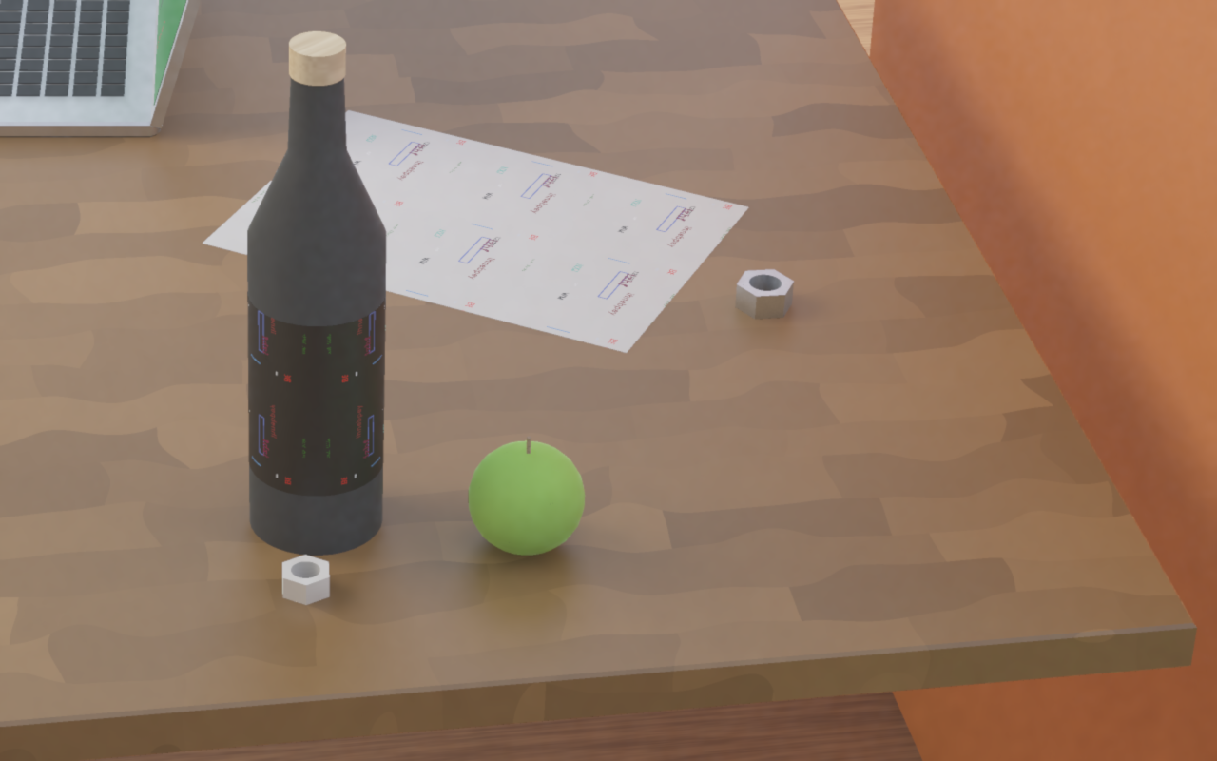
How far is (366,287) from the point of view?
6.438 feet

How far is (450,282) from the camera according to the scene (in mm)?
2305

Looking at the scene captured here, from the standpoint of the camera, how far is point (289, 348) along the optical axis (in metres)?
1.970

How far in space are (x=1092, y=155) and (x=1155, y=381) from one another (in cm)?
18.1

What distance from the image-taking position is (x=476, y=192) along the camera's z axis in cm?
240.9

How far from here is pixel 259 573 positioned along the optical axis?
2021mm

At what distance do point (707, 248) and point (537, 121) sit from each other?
205 millimetres

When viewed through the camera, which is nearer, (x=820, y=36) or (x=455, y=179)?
(x=455, y=179)

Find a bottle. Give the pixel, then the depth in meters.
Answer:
[316, 327], 1.961 meters

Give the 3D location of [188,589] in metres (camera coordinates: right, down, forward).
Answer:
(-0.232, 0.116, 2.005)

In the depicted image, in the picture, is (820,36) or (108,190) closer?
(108,190)

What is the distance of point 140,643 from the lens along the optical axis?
1960 mm

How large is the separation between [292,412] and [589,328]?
0.322m

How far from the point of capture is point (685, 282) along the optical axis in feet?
7.610

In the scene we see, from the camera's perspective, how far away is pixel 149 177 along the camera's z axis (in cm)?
240.7

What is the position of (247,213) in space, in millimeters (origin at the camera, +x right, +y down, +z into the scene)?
(-236, -109, 2370)

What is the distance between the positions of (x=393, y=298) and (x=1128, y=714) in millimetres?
585

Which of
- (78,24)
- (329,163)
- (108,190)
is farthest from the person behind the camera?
(78,24)
